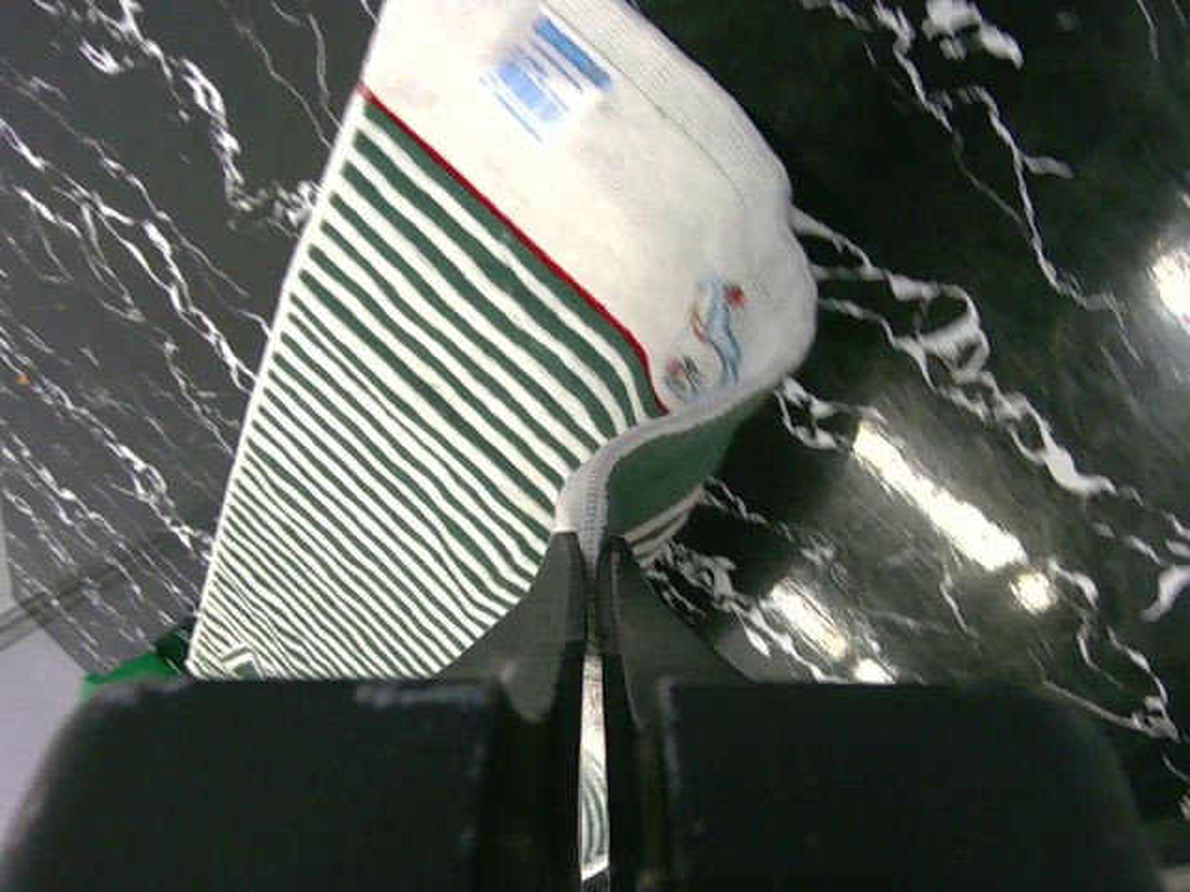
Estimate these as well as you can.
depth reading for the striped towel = 289 mm
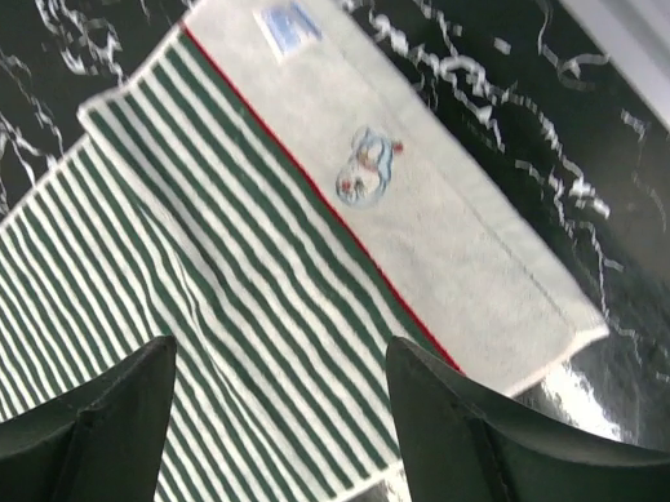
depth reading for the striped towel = 366 mm
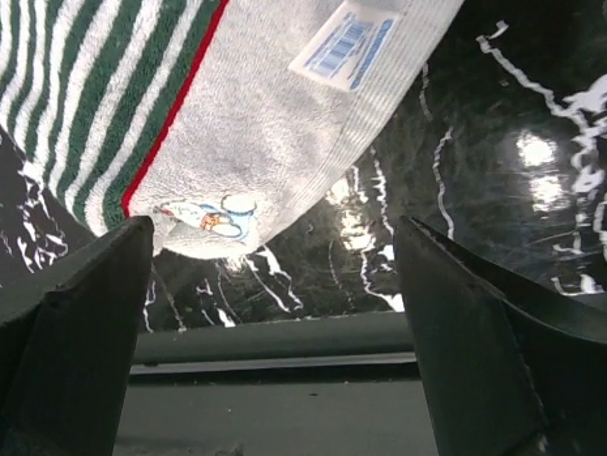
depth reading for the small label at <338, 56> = 217 mm
